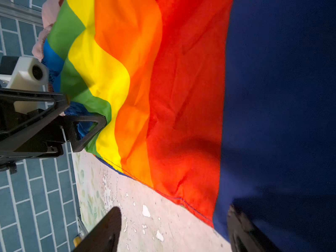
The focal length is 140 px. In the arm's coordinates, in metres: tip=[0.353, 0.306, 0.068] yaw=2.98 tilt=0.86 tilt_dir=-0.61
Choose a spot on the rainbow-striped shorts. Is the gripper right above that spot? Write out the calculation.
Rainbow-striped shorts: pixel (163, 87)
Where the gripper would land: (200, 190)
Error right in the picture: about -0.037 m
Error up in the picture: about 0.081 m
Picture right, in the arm's axes = (cos(yaw), sin(yaw)) = (cos(2.98), sin(2.98)) = (-0.987, 0.161)
Picture up, in the arm's axes = (-sin(yaw), cos(yaw)) = (-0.161, -0.987)
Move = error right * picture right + error up * picture up = -0.037 * (-0.987, 0.161) + 0.081 * (-0.161, -0.987) = (0.023, -0.086) m
Target = tip + move = (0.353, 0.306) + (0.023, -0.086) = (0.376, 0.220) m
Length of the move = sqrt(0.023^2 + (-0.086)^2) = 0.089 m
Lined up (within 0.02 m)? 0.089 >= 0.02, so no
